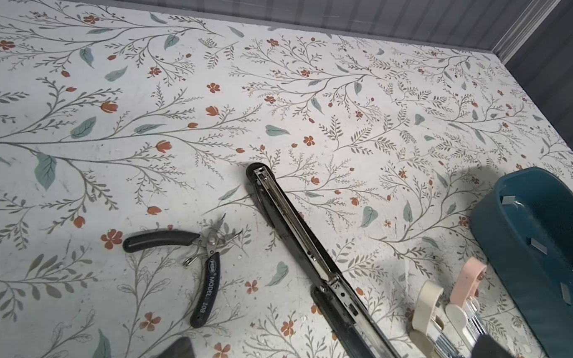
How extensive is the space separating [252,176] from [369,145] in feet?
0.626

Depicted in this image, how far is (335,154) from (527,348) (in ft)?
1.053

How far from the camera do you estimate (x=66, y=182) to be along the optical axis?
300mm

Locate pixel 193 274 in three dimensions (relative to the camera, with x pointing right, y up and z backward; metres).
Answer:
(-0.082, -0.082, -0.273)

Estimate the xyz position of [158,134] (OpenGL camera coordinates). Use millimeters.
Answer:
(-139, 46, -348)

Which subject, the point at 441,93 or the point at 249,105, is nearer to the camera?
the point at 249,105

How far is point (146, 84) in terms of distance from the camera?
1.251ft

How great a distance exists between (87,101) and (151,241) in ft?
0.592

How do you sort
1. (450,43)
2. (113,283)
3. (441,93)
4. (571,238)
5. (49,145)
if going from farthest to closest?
(450,43)
(441,93)
(571,238)
(49,145)
(113,283)

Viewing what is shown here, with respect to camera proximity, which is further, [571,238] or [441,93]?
[441,93]

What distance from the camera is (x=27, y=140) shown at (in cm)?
31.6

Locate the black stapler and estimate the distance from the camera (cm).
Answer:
[322,279], 26.2 cm

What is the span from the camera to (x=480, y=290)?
31.1cm

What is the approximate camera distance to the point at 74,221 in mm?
282

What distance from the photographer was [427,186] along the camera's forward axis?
0.384 meters

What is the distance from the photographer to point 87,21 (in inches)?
16.47

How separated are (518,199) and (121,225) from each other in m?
0.529

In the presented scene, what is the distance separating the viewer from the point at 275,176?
34.7 centimetres
